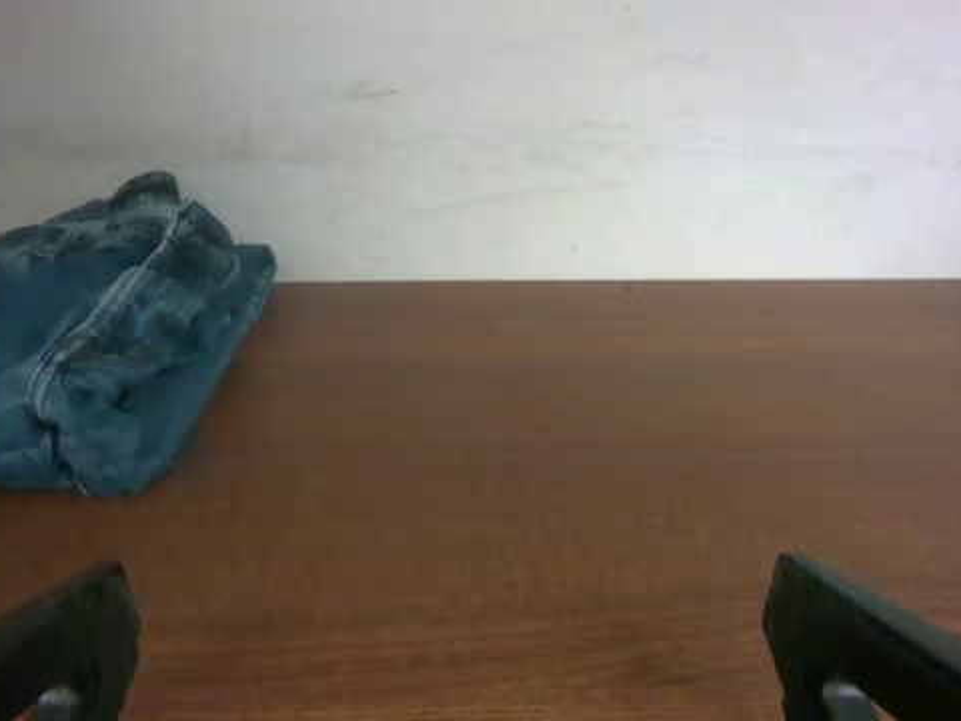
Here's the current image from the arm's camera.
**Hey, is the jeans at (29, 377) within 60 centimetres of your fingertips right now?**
yes

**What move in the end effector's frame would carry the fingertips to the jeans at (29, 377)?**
left 21.8 centimetres, down 7.9 centimetres and forward 22.0 centimetres

